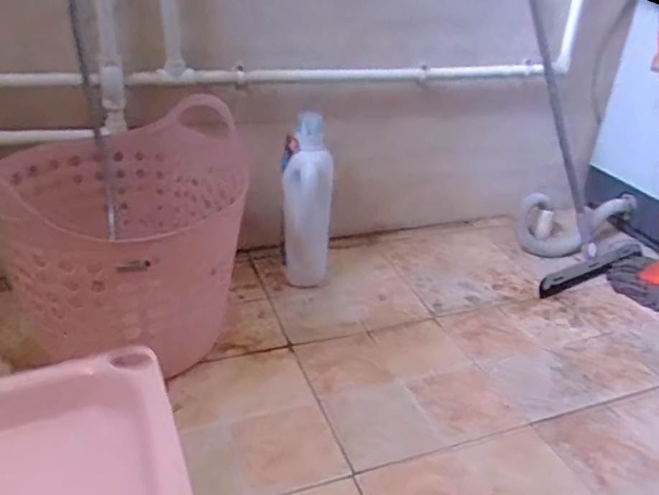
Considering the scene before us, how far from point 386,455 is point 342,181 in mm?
658

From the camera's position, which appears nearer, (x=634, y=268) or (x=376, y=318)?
(x=376, y=318)

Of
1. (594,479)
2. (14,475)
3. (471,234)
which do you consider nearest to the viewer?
(14,475)

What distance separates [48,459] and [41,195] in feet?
2.40

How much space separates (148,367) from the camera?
1.341 feet

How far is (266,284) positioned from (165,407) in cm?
79.5

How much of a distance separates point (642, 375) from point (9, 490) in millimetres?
953

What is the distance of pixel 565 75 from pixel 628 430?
0.74 meters

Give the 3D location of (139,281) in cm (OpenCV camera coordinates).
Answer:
(-27.4, 4.9, 80.7)

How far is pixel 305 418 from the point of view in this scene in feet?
2.79

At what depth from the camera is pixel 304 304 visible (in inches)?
43.43

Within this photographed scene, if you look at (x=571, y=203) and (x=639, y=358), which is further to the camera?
(x=571, y=203)

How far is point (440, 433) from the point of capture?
841 millimetres

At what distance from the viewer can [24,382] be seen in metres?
0.39

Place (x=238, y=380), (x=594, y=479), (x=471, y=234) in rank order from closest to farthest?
(x=594, y=479) → (x=238, y=380) → (x=471, y=234)

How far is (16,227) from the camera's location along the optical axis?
69.7 cm

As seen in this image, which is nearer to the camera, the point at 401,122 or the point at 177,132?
the point at 177,132

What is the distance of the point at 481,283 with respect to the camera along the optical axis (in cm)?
121.4

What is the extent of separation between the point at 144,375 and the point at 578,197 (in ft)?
4.40

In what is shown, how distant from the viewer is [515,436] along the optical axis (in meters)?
0.83

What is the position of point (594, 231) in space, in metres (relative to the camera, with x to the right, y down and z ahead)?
(0.655, -0.040, 1.358)

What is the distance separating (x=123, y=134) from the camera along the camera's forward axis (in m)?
1.00

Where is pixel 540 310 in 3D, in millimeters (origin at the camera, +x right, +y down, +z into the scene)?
(433, 129, 1132)
